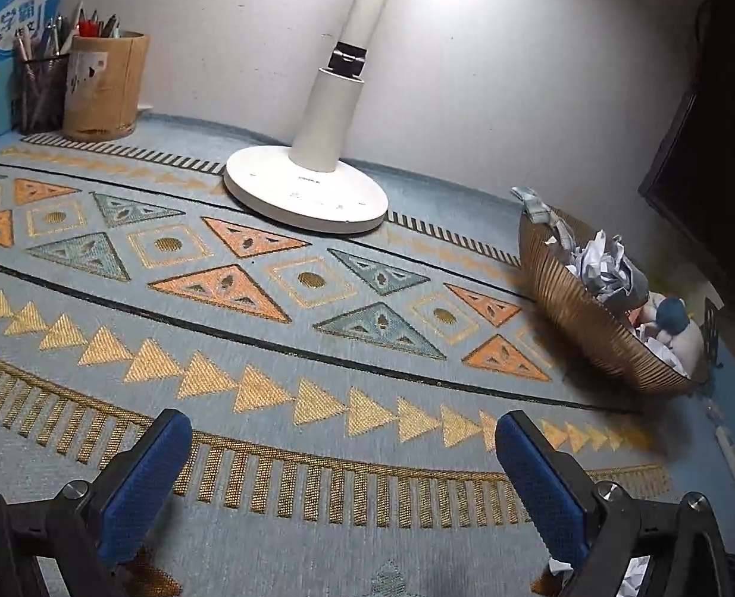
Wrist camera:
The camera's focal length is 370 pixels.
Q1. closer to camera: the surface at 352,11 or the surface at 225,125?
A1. surface at 352,11

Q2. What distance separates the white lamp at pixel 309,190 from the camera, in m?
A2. 0.305

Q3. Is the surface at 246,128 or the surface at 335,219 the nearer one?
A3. surface at 335,219

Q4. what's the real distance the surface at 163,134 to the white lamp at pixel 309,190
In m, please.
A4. 0.209

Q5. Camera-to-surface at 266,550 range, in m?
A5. 0.108

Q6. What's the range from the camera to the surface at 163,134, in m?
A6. 0.343

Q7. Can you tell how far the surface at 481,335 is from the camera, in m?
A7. 0.264

